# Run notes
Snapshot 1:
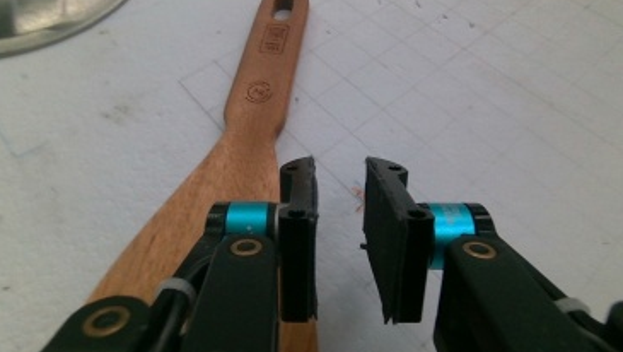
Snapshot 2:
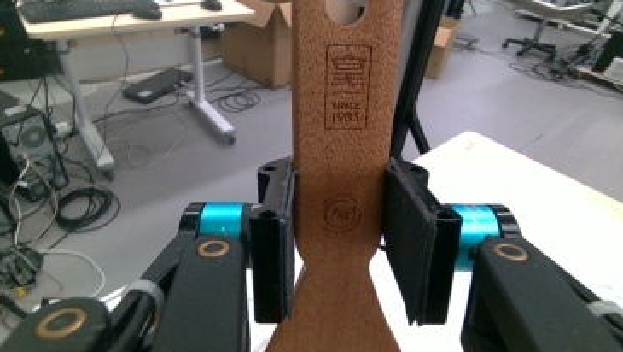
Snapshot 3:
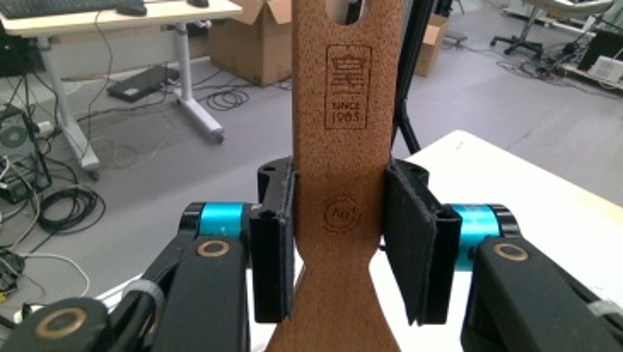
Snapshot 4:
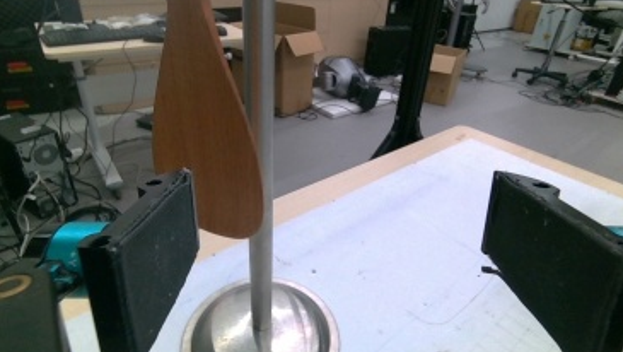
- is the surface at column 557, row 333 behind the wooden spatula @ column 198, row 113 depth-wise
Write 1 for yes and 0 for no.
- 0
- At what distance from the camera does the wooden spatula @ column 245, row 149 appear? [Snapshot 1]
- 140 mm
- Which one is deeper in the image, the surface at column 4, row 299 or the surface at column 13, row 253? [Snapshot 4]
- the surface at column 13, row 253
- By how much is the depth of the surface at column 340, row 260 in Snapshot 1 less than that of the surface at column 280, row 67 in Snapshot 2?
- 2212 mm
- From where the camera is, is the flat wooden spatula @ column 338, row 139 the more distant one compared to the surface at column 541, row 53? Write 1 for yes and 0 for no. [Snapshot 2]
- 0
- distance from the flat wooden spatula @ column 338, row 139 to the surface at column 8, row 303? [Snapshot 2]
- 1369 mm
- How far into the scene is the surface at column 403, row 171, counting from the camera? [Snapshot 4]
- 650 mm
